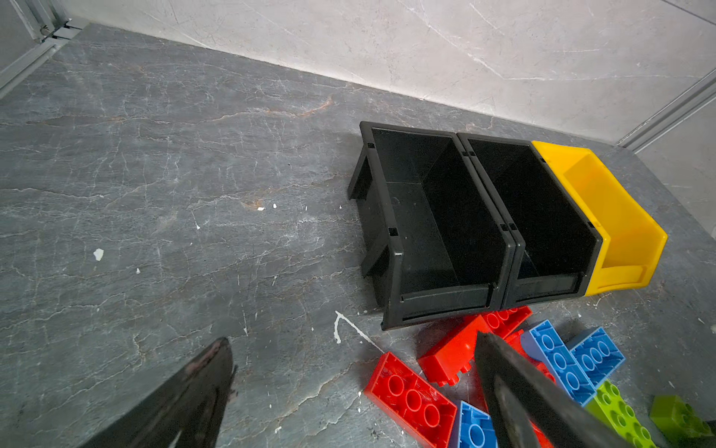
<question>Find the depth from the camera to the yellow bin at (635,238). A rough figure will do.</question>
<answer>Approx. 32 cm</answer>
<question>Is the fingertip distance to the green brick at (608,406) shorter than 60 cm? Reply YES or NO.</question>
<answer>YES</answer>
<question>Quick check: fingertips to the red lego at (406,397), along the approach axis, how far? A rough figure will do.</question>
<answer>Approx. 5 cm</answer>
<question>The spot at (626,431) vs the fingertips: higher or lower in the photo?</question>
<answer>Lower</answer>
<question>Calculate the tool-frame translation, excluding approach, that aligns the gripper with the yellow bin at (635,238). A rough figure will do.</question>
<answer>Right: 36 cm, then down: 8 cm</answer>
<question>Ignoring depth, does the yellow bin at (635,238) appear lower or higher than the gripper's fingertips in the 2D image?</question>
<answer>Higher</answer>
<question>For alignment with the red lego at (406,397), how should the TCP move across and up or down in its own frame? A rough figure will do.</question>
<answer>Right: 4 cm, then down: 12 cm</answer>
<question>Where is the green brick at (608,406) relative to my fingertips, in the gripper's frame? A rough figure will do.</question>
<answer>Right: 23 cm, then down: 17 cm, then forward: 7 cm</answer>
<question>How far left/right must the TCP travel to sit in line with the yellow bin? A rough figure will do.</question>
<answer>Right: 36 cm</answer>
